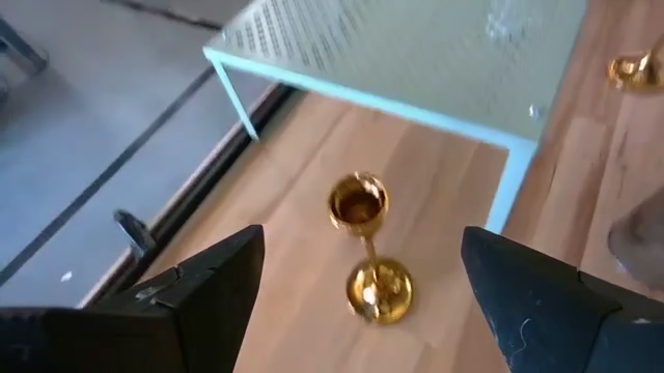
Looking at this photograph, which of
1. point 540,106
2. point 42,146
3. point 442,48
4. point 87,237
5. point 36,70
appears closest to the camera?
point 540,106

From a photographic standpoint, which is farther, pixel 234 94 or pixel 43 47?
pixel 43 47

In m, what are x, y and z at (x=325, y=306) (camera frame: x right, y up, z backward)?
(-0.009, -0.118, -0.339)

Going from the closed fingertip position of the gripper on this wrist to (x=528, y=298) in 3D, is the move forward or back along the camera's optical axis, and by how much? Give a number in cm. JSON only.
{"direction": "back", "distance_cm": 3.3}

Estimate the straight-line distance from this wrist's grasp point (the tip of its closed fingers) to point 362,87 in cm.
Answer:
19.7

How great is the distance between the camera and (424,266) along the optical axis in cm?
34.4

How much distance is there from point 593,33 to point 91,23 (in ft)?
10.200

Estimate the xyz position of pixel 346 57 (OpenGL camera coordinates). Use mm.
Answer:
(11, 118, -301)

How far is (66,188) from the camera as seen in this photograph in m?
1.642

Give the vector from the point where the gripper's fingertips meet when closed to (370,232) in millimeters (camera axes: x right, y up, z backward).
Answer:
(10, -5, -75)

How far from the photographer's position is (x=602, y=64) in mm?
447

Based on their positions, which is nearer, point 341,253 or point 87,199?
point 341,253

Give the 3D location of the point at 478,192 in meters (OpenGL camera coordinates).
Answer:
(0.163, -0.003, -0.378)

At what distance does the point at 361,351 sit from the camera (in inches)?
12.31

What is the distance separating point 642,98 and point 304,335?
48.8 centimetres

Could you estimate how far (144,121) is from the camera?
180.0 cm

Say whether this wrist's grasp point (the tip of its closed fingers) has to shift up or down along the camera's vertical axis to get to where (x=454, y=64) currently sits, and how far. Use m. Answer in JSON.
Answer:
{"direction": "up", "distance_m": 0.121}

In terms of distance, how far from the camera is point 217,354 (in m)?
0.075

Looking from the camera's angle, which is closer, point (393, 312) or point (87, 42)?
point (393, 312)

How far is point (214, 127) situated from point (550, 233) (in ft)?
5.309

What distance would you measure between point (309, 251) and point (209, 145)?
1.412 metres

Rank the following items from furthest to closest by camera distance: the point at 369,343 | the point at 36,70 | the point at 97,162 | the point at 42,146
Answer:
1. the point at 36,70
2. the point at 42,146
3. the point at 97,162
4. the point at 369,343

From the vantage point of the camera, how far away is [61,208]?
158.3 centimetres

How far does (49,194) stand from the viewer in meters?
1.644

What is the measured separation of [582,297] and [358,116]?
421 millimetres

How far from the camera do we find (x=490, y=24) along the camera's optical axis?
0.295 metres

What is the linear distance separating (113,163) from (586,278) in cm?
198.4
